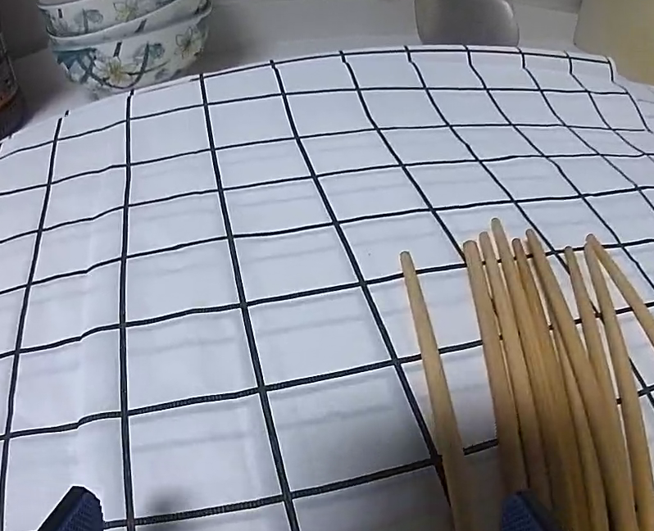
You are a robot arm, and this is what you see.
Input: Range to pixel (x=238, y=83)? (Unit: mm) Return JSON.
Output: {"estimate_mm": 305}
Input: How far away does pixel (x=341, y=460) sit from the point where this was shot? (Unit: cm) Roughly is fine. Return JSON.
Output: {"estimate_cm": 15}
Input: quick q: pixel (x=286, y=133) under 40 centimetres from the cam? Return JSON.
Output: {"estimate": true}
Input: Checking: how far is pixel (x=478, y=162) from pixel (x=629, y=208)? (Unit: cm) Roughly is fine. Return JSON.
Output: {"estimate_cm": 9}
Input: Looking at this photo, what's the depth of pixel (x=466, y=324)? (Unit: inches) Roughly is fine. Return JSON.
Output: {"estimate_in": 7}
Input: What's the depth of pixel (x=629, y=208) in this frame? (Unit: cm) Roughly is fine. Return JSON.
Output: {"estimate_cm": 25}
